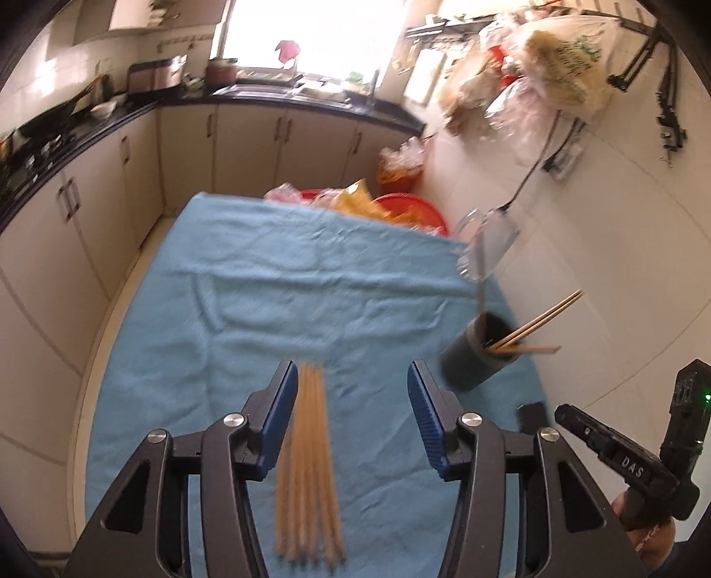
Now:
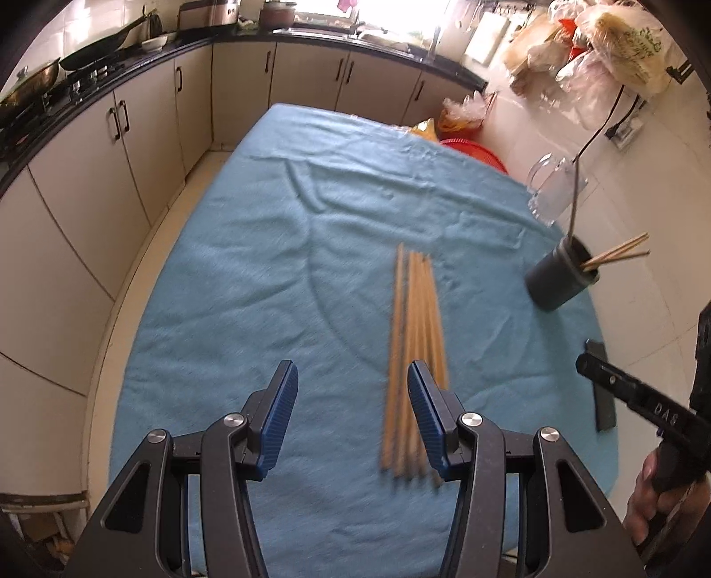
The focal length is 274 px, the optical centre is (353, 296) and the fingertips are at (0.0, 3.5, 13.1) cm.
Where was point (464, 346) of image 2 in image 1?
[356, 450]
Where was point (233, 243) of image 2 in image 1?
[149, 370]
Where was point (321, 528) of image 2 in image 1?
out of view
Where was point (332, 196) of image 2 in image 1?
[230, 312]
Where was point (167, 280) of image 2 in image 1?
[104, 404]
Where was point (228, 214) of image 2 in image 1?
[144, 340]
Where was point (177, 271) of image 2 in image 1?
[110, 397]
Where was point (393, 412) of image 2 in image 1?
[283, 513]
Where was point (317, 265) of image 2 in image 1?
[214, 389]
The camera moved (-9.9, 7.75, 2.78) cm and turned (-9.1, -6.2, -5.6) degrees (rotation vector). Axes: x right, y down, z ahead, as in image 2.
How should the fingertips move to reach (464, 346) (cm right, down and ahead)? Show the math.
Same point in image 1: (356, 450)
Lens distortion: too large to triangulate
Depth ≈ 27.1 cm
Right of the camera ≈ 11.8 cm
Down from the camera ≈ 5.3 cm
Offset = (right, down, depth) - fingertips = (11.8, 5.3, 27.1) - (0.0, 3.5, 13.1) = (11.8, 1.8, 14.0) cm
If I closed now, would that point be between the fingertips? no
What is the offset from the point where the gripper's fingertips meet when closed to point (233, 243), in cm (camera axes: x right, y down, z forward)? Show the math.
Same point in image 1: (149, 370)
Lens distortion: too large to triangulate
Depth ≈ 25.9 cm
Right of the camera ≈ -12.3 cm
Down from the camera ≈ -5.4 cm
Offset = (right, down, depth) - fingertips = (-12.3, -5.4, 25.9) - (0.0, 3.5, 13.1) = (-12.3, -8.9, 12.8) cm
If I closed now, would that point be between the fingertips? no
